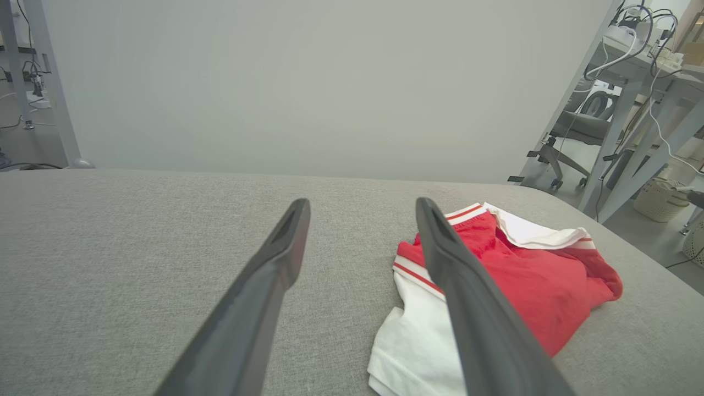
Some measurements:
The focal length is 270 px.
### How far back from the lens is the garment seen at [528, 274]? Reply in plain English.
Its depth is about 255mm.

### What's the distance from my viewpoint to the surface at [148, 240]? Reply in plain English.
Roughly 253mm from the viewpoint.

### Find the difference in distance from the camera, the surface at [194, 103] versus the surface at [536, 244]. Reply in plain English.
By about 222mm.

